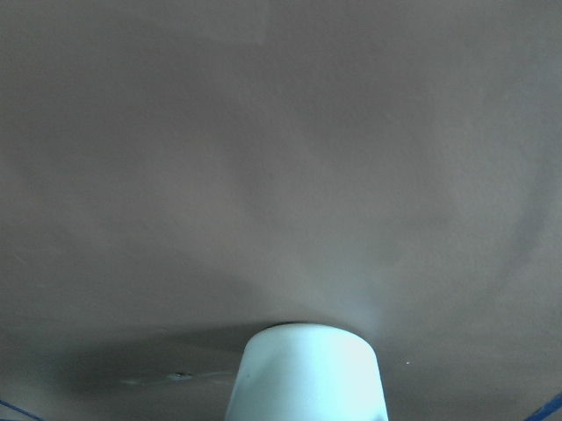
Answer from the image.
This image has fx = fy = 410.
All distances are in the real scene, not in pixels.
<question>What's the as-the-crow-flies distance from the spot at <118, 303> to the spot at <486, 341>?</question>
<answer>15.2 centimetres</answer>
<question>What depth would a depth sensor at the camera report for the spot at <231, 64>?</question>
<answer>8.0 centimetres</answer>
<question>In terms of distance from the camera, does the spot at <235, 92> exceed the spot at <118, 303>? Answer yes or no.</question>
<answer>No</answer>
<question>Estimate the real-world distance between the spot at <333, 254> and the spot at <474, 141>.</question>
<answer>5.4 centimetres</answer>
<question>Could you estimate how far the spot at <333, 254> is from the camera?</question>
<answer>12.8 centimetres</answer>
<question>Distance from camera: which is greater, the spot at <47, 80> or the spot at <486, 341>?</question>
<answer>The spot at <486, 341></answer>
